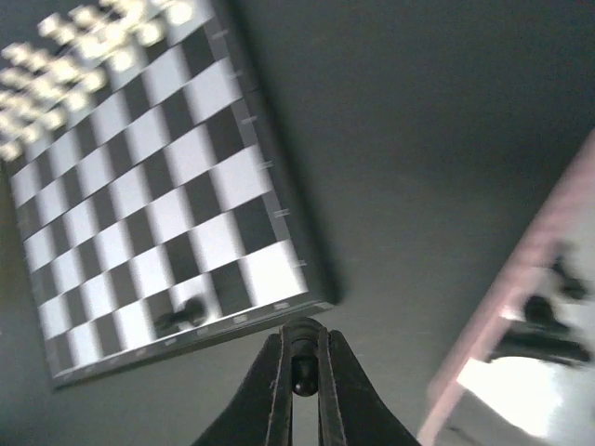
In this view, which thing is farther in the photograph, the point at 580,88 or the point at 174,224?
the point at 174,224

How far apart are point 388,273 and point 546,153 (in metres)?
0.10

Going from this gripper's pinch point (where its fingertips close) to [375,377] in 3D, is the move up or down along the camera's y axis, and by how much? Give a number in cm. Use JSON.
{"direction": "down", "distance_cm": 5.5}

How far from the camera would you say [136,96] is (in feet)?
0.89

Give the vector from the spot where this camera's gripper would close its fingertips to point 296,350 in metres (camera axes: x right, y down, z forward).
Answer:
(-0.002, 0.000, 0.001)

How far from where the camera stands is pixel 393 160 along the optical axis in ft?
0.67

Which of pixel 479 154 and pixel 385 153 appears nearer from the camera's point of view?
pixel 479 154

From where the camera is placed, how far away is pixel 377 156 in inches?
8.18

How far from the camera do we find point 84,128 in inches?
11.76

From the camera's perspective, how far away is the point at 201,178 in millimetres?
245

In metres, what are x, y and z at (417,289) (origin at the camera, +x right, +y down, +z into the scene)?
(0.068, 0.036, 0.198)

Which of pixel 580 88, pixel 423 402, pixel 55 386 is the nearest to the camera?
pixel 580 88

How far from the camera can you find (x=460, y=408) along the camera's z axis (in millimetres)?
188

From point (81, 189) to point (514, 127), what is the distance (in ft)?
1.02

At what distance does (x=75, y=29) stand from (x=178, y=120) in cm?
11.2

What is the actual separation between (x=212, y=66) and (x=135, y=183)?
0.10m

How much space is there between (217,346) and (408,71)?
0.21 metres

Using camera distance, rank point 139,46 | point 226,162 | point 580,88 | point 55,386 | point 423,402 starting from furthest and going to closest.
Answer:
point 55,386
point 139,46
point 226,162
point 423,402
point 580,88

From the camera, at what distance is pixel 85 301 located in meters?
0.30

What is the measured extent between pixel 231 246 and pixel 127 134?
0.13 meters

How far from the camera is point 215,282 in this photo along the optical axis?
239mm

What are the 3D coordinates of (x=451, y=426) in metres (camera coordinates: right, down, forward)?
(0.083, 0.107, 0.190)

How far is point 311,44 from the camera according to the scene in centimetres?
22.6

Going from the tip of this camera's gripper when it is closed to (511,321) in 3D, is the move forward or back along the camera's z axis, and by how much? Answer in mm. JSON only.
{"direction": "forward", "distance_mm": 73}

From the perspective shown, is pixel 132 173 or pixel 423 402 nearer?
pixel 423 402

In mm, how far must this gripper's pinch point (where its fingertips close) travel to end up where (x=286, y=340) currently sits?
11

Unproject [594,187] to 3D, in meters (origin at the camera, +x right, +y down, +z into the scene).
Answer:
(0.136, -0.017, 0.162)
